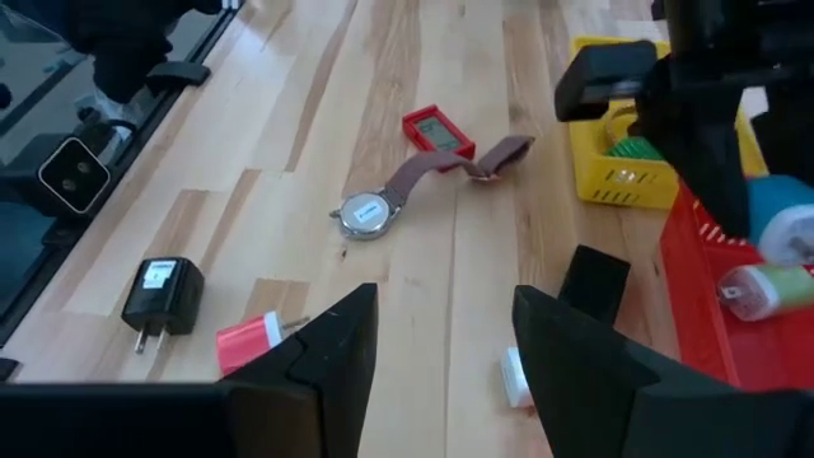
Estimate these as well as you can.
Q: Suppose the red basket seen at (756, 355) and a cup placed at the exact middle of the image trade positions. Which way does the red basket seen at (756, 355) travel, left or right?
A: left
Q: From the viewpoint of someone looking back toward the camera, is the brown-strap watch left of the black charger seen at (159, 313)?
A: yes
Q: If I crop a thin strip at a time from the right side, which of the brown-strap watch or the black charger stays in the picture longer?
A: the black charger
